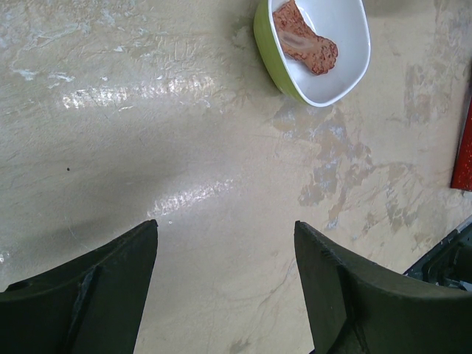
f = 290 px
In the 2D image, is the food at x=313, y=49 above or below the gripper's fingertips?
above
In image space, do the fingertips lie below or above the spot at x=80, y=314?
above
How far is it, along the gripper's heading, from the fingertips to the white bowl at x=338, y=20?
0.185 m
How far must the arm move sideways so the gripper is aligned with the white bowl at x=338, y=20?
0.094 m to the right
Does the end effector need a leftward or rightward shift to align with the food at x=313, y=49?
right
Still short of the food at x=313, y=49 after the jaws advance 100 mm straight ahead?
yes
